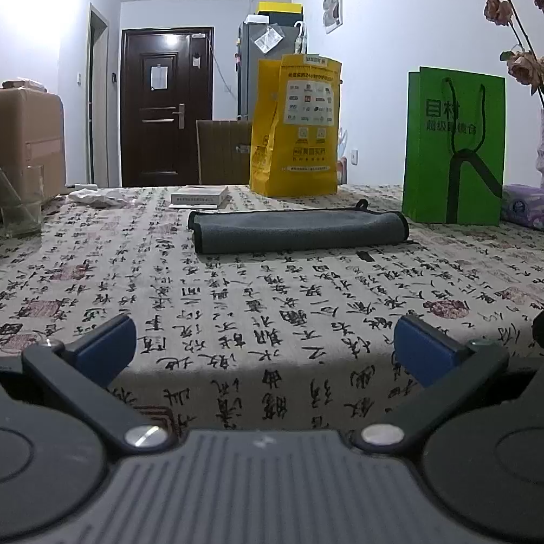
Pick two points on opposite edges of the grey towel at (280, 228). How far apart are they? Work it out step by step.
Real size: about 28.7 cm
Endpoints: (193, 235), (406, 219)
Size in pixels = sqrt((406 - 193)^2 + (235 - 219)^2) = 214 px
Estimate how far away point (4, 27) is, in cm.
238.5
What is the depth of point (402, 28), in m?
1.607
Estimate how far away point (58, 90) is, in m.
2.665
